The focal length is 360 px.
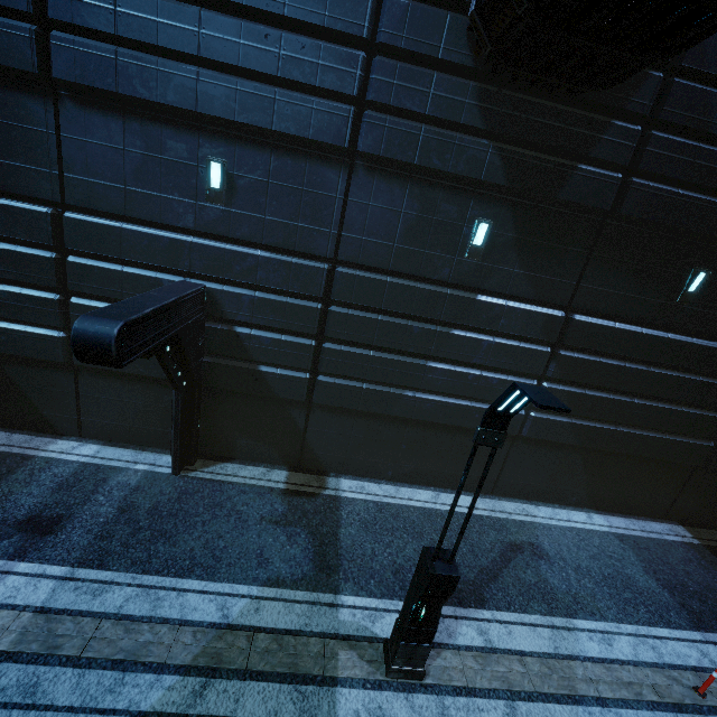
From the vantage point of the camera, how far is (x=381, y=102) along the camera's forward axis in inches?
284

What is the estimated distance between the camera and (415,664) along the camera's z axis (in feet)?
19.6

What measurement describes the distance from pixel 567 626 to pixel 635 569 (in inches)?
138

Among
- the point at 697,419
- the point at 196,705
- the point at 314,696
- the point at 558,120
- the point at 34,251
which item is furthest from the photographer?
the point at 697,419

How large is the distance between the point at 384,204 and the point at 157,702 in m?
9.58

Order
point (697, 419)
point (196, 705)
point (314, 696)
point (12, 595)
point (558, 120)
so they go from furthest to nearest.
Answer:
point (697, 419) > point (558, 120) > point (12, 595) > point (314, 696) > point (196, 705)

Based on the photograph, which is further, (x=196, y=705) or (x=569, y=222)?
(x=569, y=222)

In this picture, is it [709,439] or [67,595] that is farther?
[709,439]

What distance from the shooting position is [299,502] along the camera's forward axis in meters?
9.30

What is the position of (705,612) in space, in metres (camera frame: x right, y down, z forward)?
(8.36, 6.12, 8.64)

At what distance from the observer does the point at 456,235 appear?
8.38 metres

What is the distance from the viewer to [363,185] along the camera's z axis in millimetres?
7930

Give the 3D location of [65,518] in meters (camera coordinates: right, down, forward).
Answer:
(-6.18, 3.37, 7.57)

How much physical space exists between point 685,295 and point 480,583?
8758 millimetres

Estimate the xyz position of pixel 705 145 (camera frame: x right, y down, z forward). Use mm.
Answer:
(7522, -4630, 7777)

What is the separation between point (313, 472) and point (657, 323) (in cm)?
1013

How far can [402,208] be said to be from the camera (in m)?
8.12

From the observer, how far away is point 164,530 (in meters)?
7.76

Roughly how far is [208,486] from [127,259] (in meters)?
5.79

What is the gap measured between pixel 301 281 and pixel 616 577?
10.8m

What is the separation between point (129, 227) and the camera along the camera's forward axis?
7.86 m

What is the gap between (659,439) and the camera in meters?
10.4

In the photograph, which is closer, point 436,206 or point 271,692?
point 271,692
